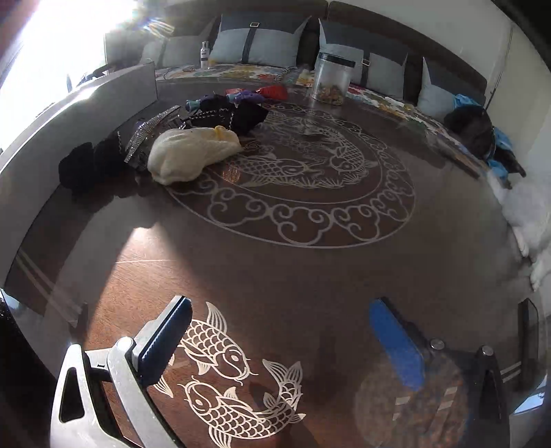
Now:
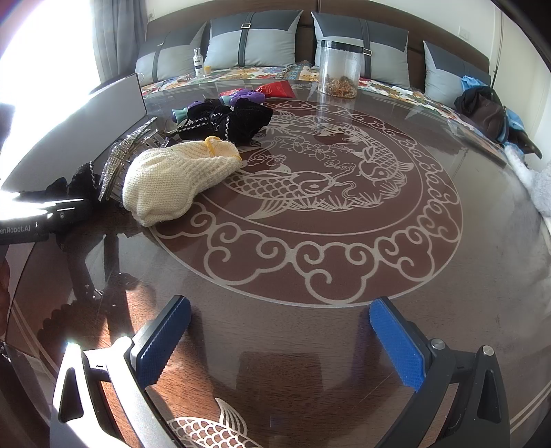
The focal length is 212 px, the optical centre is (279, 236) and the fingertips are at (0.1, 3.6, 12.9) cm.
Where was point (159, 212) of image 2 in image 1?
[178, 174]
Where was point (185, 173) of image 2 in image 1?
[201, 149]
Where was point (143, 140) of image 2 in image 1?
[166, 121]
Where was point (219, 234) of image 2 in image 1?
[220, 194]
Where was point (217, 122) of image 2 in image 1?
[223, 115]
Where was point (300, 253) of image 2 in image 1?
[276, 210]
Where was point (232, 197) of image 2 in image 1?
[231, 171]
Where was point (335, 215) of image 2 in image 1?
[305, 190]
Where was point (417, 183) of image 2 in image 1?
[377, 176]
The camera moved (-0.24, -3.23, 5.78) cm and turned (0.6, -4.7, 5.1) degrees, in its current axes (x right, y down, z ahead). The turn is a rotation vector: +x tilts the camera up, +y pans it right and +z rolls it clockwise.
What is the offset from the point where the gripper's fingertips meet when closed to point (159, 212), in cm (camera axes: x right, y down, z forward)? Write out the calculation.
Match in image 1: (178, 174)
Lens distortion: large, but it mostly cancels out here
Without the rotation = (178, 174) rotated by (-0.6, 4.7, -5.1) degrees = (194, 187)
Disparity in x = 194 - 159 = 35 px
Pixels from centre = 194 - 279 = -85 px
Depth = (focal length · move right - pixels from centre · move ahead) / disparity = (212 · (-0.24) - (-85) · 5.78) / 35 = (-50.88 - (-491.3)) / 35 = 440.42 / 35 = 12.6 cm
Right of the camera ≈ -8.1 cm
Down from the camera ≈ -1.6 cm
From the fingertips = (right, down, depth) - fingertips = (-8.1, -1.6, 12.6) - (0.1, 3.6, 12.9) = (-8.2, -5.2, -0.3) cm
Is that point where the fingertips would close? no
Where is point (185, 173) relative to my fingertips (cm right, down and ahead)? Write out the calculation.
Match in image 1: (201, 149)
Lens distortion: too large to triangulate
Estimated depth ≈ 13.4 cm
Right of the camera ≈ -6.6 cm
Down from the camera ≈ -4.4 cm
From the fingertips = (right, down, depth) - fingertips = (-6.6, -4.4, 13.4) - (0.1, 3.6, 12.9) = (-6.7, -8.0, 0.5) cm
Is that point where the fingertips would close? no
